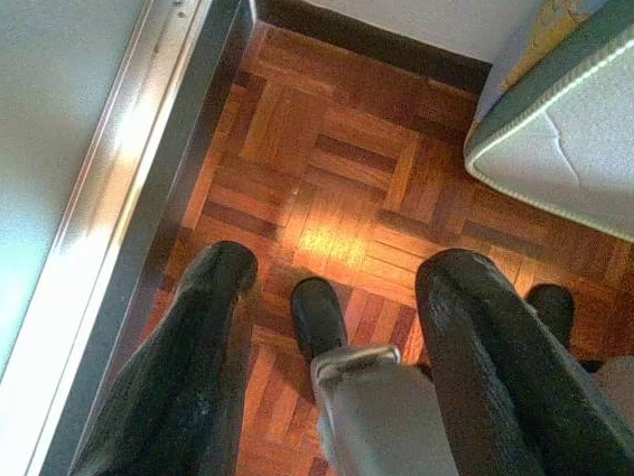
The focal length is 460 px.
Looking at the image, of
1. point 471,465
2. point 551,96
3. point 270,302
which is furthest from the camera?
point 270,302

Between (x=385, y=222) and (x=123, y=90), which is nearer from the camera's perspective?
(x=123, y=90)

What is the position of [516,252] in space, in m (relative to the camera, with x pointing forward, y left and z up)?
(0.675, -0.293, -0.022)

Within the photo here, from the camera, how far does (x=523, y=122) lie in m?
0.43

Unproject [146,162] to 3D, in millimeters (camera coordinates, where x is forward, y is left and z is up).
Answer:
(571, 216, 95)

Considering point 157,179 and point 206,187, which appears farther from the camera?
point 206,187

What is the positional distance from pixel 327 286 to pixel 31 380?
0.38 metres

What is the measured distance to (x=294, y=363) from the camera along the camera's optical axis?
2.144 ft

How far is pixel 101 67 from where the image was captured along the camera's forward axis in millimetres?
494

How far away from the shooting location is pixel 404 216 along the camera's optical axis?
26.66 inches

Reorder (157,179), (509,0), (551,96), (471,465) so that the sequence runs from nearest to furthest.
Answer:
(471,465)
(551,96)
(509,0)
(157,179)

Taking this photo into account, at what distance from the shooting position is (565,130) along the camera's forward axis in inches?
16.63

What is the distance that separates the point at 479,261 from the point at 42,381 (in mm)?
575

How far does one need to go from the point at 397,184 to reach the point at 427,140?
3.15 inches

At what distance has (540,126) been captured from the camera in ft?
1.42

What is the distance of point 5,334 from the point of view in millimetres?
484

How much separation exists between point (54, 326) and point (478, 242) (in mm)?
574

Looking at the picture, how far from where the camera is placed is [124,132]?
1.829 feet

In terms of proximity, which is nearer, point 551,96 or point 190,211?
point 551,96

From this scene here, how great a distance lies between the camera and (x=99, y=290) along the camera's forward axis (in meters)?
0.55

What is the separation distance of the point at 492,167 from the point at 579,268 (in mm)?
225

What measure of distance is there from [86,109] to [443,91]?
19.31 inches

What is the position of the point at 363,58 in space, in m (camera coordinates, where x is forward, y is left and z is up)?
(0.696, -0.070, 0.271)
